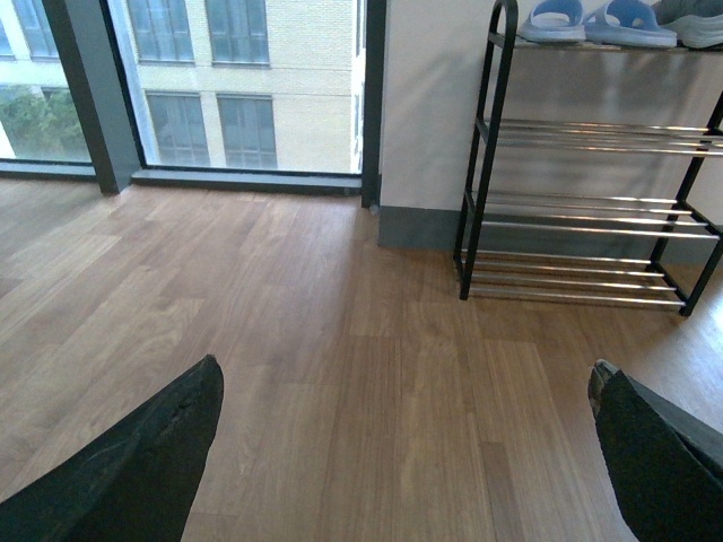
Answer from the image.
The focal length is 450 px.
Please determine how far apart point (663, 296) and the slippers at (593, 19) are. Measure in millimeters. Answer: 622 millimeters
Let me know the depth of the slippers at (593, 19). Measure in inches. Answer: 30.3 inches
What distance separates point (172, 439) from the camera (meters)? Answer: 0.077 meters
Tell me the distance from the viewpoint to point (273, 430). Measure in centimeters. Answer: 69.8 centimeters
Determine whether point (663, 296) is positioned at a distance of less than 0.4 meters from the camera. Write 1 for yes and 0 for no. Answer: 0
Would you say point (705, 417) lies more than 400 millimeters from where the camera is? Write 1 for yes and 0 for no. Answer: 1
